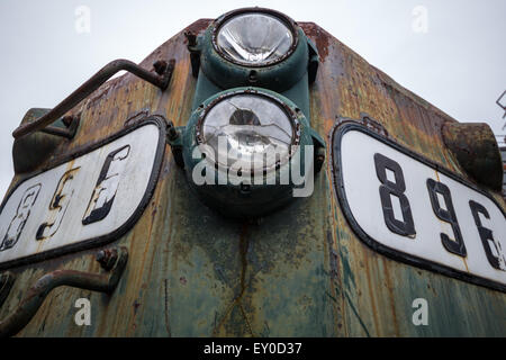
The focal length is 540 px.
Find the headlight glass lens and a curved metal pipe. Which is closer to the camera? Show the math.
Headlight glass lens: pixel (247, 133), depth ~ 111.9 cm
Curved metal pipe: pixel (95, 86), depth ~ 133.4 cm
Depths: 111.9 < 133.4
Answer: headlight glass lens
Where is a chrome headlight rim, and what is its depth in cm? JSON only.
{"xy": [260, 93], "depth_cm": 117.9}
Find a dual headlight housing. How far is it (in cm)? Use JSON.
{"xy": [251, 114], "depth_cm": 114.8}
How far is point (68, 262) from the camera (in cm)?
135.2
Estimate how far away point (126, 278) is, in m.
1.157
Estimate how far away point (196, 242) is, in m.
1.164
